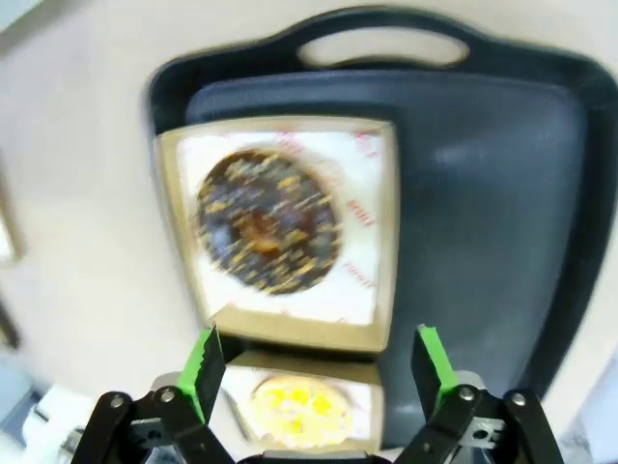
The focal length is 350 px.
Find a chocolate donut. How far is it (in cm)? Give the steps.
Position in the image: (266, 219)
Opposite edges: (207, 177), (329, 268)
Size in the image = √((329 − 207)² + (268 − 177)²) = 152 px
Real size ≈ 8.8 cm
Depth = focal length × real size / size in the image = 350 × 8.8 / 152 = 20.3 cm
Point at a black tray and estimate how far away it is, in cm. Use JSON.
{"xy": [507, 132], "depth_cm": 17.3}
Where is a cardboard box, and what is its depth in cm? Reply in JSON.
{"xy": [277, 326], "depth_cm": 23.9}
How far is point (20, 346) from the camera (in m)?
0.50
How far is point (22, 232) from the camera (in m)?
0.32
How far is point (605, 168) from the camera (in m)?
0.15
